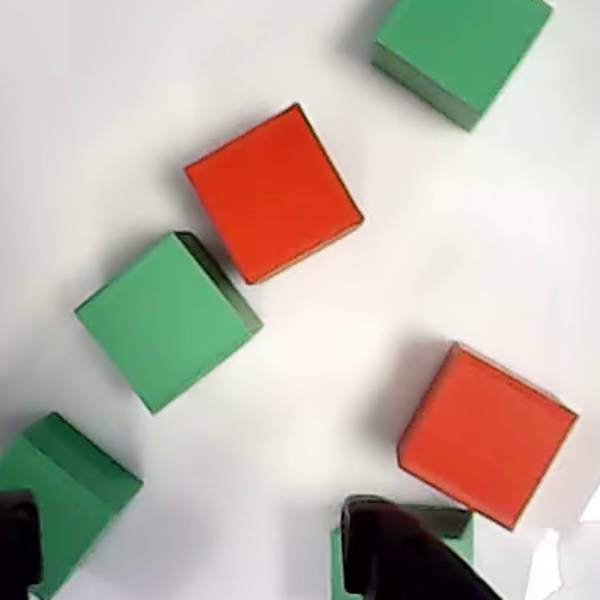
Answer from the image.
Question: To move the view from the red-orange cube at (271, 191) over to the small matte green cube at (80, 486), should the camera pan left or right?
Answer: Left.

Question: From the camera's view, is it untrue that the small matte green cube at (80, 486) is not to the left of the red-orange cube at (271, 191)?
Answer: Yes.

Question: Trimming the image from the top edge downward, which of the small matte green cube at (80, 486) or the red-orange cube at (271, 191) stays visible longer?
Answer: The small matte green cube.

